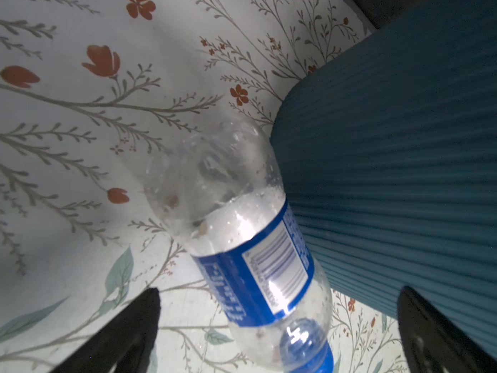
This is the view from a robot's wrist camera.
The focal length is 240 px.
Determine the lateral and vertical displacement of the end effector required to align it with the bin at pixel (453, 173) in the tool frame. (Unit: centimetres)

right: 6.5cm; up: 4.6cm

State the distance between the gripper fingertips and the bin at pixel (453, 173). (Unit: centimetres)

8.1cm

